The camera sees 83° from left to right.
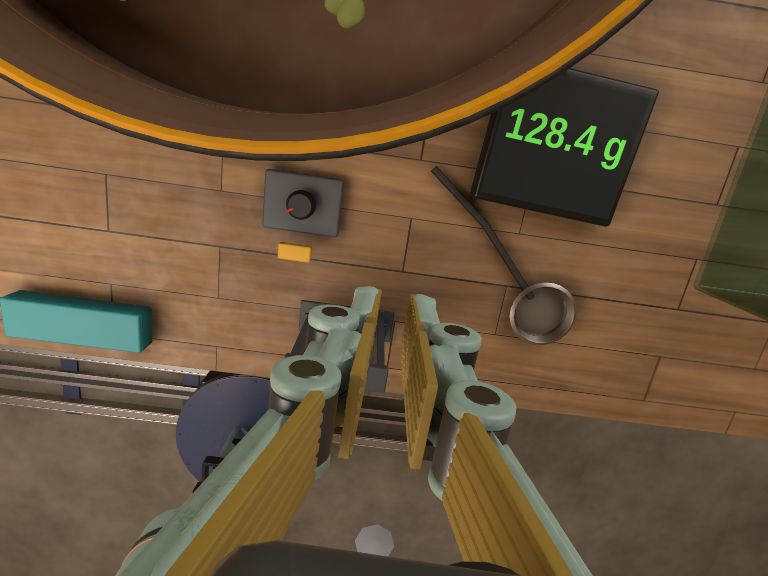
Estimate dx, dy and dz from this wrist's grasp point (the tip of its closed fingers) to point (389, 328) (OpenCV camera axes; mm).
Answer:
(6, 46, 540)

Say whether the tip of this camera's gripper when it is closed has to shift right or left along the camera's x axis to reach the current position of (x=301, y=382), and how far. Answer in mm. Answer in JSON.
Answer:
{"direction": "left", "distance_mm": 26}

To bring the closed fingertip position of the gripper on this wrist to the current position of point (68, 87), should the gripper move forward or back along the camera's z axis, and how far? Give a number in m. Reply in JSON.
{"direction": "forward", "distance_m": 0.265}

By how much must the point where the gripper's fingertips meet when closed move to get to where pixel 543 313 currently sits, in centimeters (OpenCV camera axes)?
(26.9, 2.0, 53.4)

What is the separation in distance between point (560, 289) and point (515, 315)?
83 mm

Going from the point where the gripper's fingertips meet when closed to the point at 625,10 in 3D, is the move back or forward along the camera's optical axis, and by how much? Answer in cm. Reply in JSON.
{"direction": "forward", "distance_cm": 23.7}

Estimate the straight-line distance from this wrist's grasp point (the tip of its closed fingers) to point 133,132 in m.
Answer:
0.44

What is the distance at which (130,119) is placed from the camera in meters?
0.47

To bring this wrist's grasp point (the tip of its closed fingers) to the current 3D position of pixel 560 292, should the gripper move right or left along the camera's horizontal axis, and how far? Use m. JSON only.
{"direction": "right", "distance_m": 0.289}

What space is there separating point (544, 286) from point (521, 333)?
90mm

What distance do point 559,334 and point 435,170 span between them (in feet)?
1.13

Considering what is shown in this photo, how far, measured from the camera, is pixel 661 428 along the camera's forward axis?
5.628 ft

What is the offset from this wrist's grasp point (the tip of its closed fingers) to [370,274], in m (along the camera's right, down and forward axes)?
(-0.026, -0.046, 0.517)

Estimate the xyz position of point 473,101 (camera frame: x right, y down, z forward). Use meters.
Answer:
(0.097, -0.203, 0.469)

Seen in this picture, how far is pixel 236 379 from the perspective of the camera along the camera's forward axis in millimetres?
1345

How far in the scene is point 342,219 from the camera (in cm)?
69.3

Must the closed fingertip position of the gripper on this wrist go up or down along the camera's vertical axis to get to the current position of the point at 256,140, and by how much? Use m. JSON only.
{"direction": "up", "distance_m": 0.188}

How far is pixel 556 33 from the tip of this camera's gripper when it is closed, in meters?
0.45

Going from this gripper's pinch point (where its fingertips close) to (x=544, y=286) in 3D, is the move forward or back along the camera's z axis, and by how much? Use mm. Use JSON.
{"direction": "forward", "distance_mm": 497}

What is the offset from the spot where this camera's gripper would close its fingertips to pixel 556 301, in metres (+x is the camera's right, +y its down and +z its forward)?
(0.289, -0.001, 0.528)
